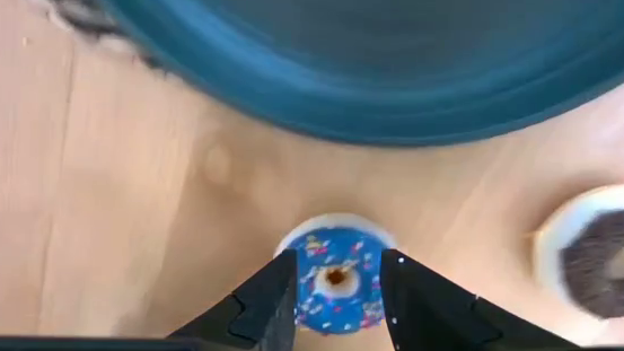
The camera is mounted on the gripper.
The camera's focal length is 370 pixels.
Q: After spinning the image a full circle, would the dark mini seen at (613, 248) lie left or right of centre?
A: right
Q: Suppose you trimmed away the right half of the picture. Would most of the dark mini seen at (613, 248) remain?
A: no
